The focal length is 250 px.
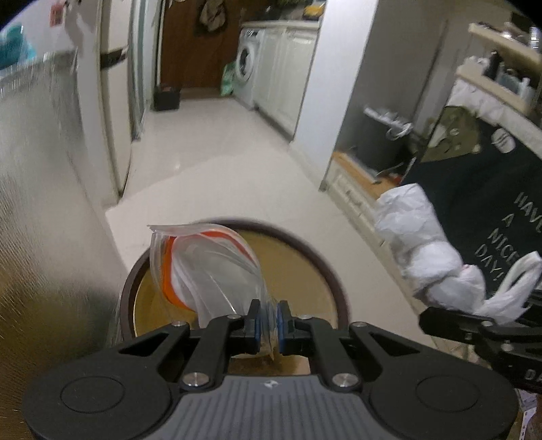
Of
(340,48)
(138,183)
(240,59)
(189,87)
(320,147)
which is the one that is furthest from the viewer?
(189,87)

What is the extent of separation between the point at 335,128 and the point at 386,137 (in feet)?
0.94

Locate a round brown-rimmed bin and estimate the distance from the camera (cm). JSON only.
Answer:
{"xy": [325, 271], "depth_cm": 30.7}

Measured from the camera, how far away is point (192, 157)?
1426 mm

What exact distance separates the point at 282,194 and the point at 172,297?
119.2 centimetres

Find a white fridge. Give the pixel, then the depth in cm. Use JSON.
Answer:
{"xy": [115, 102], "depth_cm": 84.5}

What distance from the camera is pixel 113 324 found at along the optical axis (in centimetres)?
35.1

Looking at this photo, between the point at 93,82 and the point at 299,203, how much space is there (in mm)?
1109

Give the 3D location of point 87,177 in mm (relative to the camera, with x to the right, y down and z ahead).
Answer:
(-307, -116, 334)

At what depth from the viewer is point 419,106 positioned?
37.72 inches

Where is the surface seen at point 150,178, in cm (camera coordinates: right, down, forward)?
(-64.4, -36.9, 122.3)

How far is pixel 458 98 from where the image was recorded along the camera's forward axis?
0.59 meters

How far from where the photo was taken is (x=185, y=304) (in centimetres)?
14.4

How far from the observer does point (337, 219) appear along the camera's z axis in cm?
123.0

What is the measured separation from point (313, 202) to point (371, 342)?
125.7cm

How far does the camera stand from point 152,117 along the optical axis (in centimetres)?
183.4

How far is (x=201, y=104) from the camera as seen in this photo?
7.204 feet

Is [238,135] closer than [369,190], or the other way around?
[369,190]

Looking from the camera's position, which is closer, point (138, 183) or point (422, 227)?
point (422, 227)
